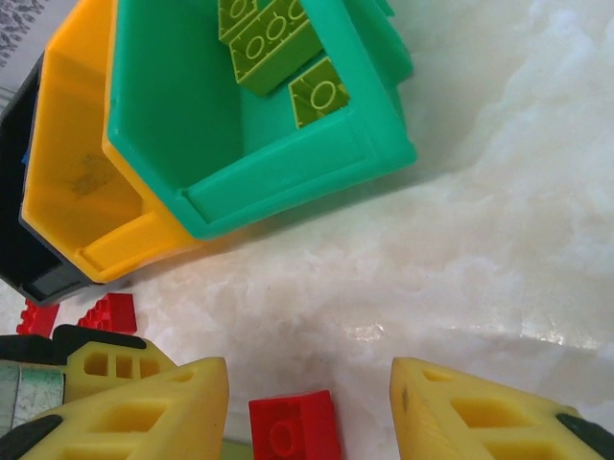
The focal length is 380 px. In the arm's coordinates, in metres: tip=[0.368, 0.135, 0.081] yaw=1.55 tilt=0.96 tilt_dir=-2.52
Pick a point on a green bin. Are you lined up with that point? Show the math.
Green bin: pixel (296, 176)
Going straight down, the gripper lands at: (426, 360)
Gap right in the image: about -0.032 m
Gap up in the image: about 0.072 m
Image right, in the arm's axes = (cos(yaw), sin(yaw)) = (cos(1.55), sin(1.55)) = (0.021, 1.000)
Image up, in the arm's axes = (-sin(yaw), cos(yaw)) = (-1.000, 0.021)
Move = gap right * image right + gap up * image up = -0.032 * (0.021, 1.000) + 0.072 * (-1.000, 0.021) = (-0.073, -0.030) m
Target = tip + move = (0.368, 0.135) + (-0.073, -0.030) = (0.295, 0.105) m
Distance to move = sqrt((-0.073)^2 + (-0.030)^2) = 0.079 m
Lined up (within 0.02 m)? 0.079 >= 0.02, so no
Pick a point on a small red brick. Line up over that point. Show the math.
Small red brick: pixel (293, 427)
Going straight down, the gripper lands at: (426, 360)
Gap right in the image: about -0.047 m
Gap up in the image: about -0.026 m
Image right, in the arm's axes = (cos(yaw), sin(yaw)) = (cos(1.55), sin(1.55)) = (0.021, 1.000)
Image up, in the arm's axes = (-sin(yaw), cos(yaw)) = (-1.000, 0.021)
Move = gap right * image right + gap up * image up = -0.047 * (0.021, 1.000) + (-0.026) * (-1.000, 0.021) = (0.025, -0.048) m
Target = tip + move = (0.368, 0.135) + (0.025, -0.048) = (0.393, 0.087) m
Distance to move = sqrt(0.025^2 + (-0.048)^2) = 0.054 m
Lined up before moving (within 0.02 m)? 0.054 >= 0.02, so no
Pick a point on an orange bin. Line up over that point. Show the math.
Orange bin: pixel (77, 163)
Going straight down, the gripper lands at: (426, 360)
Gap right in the image: about -0.223 m
Gap up in the image: about 0.130 m
Image right, in the arm's axes = (cos(yaw), sin(yaw)) = (cos(1.55), sin(1.55)) = (0.021, 1.000)
Image up, in the arm's axes = (-sin(yaw), cos(yaw)) = (-1.000, 0.021)
Move = gap right * image right + gap up * image up = -0.223 * (0.021, 1.000) + 0.130 * (-1.000, 0.021) = (-0.135, -0.220) m
Target = tip + move = (0.368, 0.135) + (-0.135, -0.220) = (0.233, -0.085) m
Distance to move = sqrt((-0.135)^2 + (-0.220)^2) = 0.258 m
Lined up before moving (within 0.02 m)? 0.258 >= 0.02, so no
